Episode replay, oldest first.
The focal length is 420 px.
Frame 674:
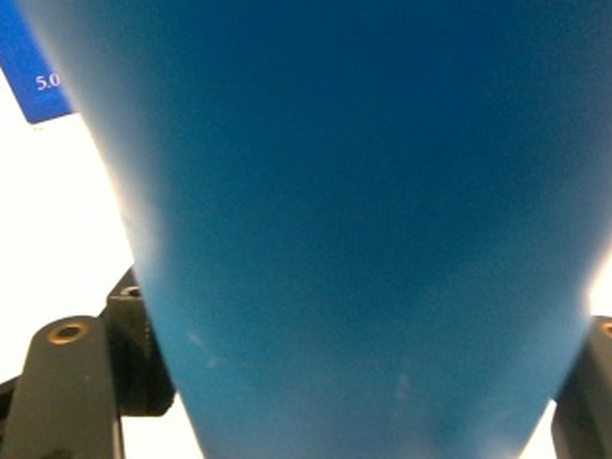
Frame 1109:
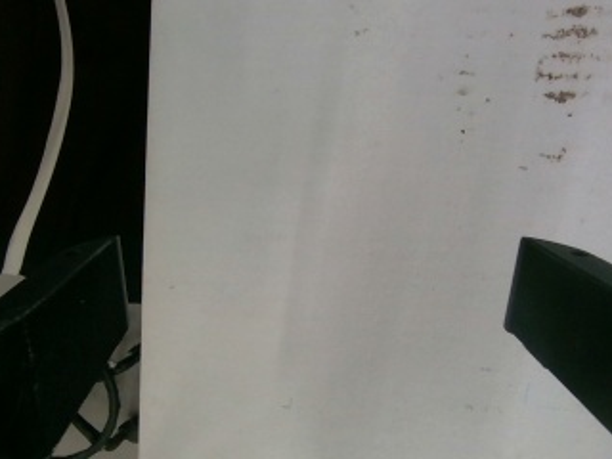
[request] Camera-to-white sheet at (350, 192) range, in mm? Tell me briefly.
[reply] The white sheet at (350, 192) sits 252 mm from the camera.
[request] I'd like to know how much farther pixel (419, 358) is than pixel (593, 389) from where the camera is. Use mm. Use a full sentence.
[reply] Measured from the camera, pixel (419, 358) sits behind pixel (593, 389) by 190 mm.
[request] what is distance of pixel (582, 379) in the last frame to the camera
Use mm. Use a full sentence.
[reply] As far as I can tell, pixel (582, 379) in the last frame is 81 mm from the camera.
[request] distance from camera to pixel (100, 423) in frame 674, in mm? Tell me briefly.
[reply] Pixel (100, 423) in frame 674 sits 55 mm from the camera.
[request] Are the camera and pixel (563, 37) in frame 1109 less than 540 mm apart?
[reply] yep
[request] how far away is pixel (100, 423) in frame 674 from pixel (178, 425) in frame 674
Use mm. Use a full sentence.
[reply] The actual distance between pixel (178, 425) in frame 674 and pixel (100, 423) in frame 674 is close to 97 mm.
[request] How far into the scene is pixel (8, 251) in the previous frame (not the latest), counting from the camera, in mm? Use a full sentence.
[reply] Pixel (8, 251) in the previous frame (not the latest) lies at roughly 212 mm from the camera.
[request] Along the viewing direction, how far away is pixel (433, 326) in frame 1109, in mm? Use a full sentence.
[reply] The camera sees pixel (433, 326) in frame 1109 at a depth of 265 mm.
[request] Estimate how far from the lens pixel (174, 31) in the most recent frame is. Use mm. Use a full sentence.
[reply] Pixel (174, 31) in the most recent frame has a depth from the camera of 238 mm.
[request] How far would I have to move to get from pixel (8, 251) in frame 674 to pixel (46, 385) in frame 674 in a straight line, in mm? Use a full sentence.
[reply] Measured point to point, pixel (8, 251) in frame 674 and pixel (46, 385) in frame 674 are 195 mm apart.
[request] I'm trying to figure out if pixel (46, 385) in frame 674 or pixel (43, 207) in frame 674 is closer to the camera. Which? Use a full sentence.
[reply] Comparing pixel (46, 385) in frame 674 and pixel (43, 207) in frame 674, the smaller distance from the camera belongs to pixel (46, 385) in frame 674.
